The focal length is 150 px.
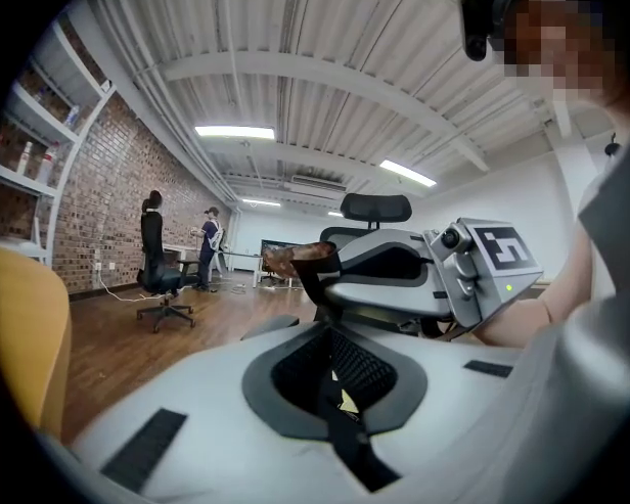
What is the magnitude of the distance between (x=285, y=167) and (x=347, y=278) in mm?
4124

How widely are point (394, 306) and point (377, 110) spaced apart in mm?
2706

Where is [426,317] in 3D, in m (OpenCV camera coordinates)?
(0.083, 0.051, 0.095)

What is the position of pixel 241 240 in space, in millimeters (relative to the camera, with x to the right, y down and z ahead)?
(-2414, -356, 4864)

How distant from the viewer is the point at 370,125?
1.933 m

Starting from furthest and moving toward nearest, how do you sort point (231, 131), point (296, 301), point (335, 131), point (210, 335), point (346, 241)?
point (296, 301)
point (335, 131)
point (231, 131)
point (210, 335)
point (346, 241)

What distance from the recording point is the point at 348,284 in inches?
4.24

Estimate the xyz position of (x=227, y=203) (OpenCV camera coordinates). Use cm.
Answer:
(-296.2, -158.7, 472.2)

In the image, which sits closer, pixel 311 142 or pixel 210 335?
pixel 210 335

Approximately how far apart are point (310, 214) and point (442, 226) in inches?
156.67

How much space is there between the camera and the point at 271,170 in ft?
12.315

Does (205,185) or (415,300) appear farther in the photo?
(205,185)

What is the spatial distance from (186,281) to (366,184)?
437.9cm

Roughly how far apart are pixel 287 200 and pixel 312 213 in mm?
952

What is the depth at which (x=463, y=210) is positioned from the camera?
233.7 centimetres

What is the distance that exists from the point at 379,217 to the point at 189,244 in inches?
165.20

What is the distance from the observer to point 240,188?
437.7 cm

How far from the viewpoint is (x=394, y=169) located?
215.4cm

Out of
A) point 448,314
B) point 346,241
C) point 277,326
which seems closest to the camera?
point 448,314

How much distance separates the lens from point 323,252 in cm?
9.4

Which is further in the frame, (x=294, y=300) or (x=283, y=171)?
(x=283, y=171)

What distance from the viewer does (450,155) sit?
6.623 ft

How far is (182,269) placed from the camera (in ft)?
4.045
